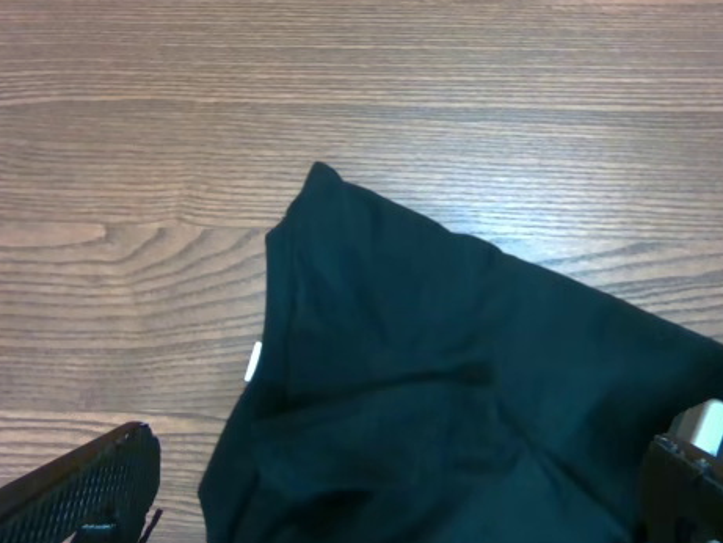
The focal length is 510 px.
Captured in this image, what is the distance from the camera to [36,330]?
0.35 metres

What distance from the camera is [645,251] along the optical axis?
13.00 inches

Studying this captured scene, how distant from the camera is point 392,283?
0.33 m

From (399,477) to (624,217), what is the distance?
22.8 cm

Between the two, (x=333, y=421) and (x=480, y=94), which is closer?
(x=333, y=421)

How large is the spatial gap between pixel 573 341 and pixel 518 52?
0.21 meters

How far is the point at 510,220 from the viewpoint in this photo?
33.8cm

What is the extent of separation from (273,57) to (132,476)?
1.084ft

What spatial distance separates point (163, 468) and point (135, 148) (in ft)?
0.69

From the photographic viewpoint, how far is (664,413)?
31.2 centimetres

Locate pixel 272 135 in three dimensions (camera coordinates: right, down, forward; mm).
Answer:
(-60, -93, 355)

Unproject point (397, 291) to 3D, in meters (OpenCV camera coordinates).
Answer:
(0.024, 0.013, 0.333)

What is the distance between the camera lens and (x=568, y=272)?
13.05 inches

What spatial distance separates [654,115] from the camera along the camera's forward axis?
0.34m

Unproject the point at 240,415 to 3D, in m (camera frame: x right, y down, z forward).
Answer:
(-0.075, 0.090, 0.327)

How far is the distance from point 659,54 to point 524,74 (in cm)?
10.1

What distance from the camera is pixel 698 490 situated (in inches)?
2.90

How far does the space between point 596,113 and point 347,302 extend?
218 millimetres

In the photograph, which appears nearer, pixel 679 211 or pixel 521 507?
pixel 521 507

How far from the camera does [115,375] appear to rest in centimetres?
33.9

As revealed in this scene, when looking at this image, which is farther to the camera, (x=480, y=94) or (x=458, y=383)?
(x=480, y=94)
